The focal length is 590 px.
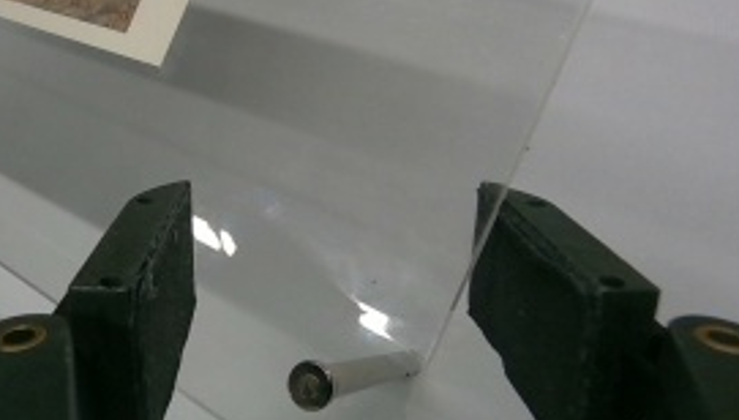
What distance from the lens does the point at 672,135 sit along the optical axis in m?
0.199

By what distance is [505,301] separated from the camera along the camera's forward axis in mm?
96

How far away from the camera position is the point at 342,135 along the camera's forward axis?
0.664ft

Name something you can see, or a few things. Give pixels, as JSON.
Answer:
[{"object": "pin", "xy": [350, 377]}]

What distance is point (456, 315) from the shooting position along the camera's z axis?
16.9 centimetres

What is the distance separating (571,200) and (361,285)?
68mm

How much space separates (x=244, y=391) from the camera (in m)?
0.157

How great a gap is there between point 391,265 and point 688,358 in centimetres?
11.0

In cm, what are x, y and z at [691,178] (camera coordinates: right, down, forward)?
(9.4, -1.0, 19.0)

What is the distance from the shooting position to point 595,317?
0.075m

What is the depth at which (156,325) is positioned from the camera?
77 mm

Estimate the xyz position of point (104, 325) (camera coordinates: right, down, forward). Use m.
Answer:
(-0.031, 0.014, 0.067)

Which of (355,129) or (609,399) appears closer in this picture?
(609,399)

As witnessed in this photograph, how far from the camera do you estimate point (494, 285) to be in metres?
0.099

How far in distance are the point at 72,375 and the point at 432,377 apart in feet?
0.384

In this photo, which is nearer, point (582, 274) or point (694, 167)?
point (582, 274)

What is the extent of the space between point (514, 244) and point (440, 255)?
85 millimetres

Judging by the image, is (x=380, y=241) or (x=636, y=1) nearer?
(x=380, y=241)
